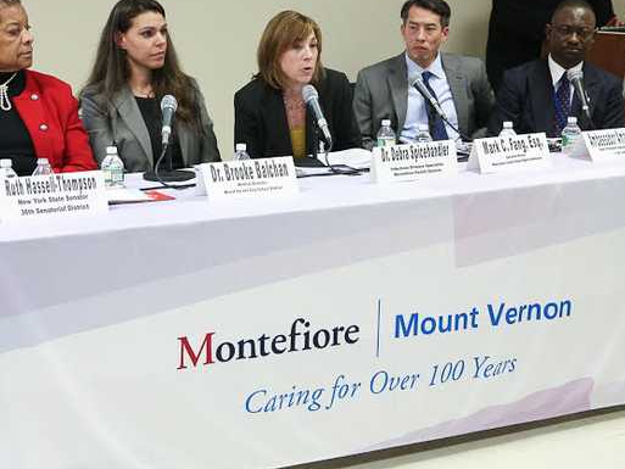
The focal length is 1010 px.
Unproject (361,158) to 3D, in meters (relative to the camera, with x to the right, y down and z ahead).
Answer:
(0.15, -0.23, 3.14)

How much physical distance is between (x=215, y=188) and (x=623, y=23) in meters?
4.49

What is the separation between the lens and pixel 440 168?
2.73m

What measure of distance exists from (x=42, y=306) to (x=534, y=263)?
1.30m

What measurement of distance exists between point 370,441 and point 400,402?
0.12 metres

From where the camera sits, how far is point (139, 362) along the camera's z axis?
2223mm

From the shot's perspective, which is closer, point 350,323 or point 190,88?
point 350,323

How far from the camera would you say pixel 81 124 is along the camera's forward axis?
3113 mm

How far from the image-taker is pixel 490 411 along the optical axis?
8.97ft

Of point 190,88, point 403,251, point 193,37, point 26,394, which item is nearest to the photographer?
point 26,394

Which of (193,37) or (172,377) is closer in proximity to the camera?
(172,377)

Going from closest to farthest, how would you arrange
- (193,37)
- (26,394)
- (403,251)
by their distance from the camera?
1. (26,394)
2. (403,251)
3. (193,37)

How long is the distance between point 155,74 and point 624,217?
1545 mm

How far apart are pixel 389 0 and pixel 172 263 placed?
3.58 m

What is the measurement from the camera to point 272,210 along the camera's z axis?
2.34 m

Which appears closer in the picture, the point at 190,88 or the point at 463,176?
the point at 463,176

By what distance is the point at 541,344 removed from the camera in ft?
9.06

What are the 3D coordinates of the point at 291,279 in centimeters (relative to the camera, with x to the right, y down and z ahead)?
(-5, 11, 237)

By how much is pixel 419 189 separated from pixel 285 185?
1.15 ft

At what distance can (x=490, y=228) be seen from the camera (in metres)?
2.61

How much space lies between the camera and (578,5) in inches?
145

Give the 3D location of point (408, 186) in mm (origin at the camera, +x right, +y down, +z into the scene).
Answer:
(249, -123, 2620)

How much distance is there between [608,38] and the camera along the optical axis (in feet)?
16.6
